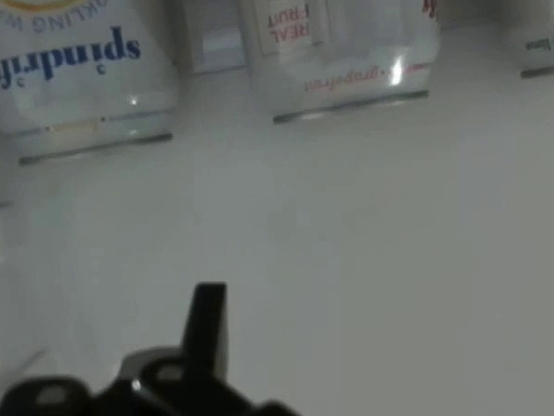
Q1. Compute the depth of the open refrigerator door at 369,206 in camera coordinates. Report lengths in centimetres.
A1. 28.3 cm

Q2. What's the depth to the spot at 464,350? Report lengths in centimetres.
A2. 29.6 cm

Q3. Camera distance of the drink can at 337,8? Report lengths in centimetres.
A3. 20.0 cm

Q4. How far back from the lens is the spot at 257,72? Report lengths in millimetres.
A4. 216 mm

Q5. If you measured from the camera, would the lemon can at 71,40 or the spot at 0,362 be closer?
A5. the lemon can at 71,40

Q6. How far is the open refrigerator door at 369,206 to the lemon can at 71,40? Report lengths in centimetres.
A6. 13.7 cm

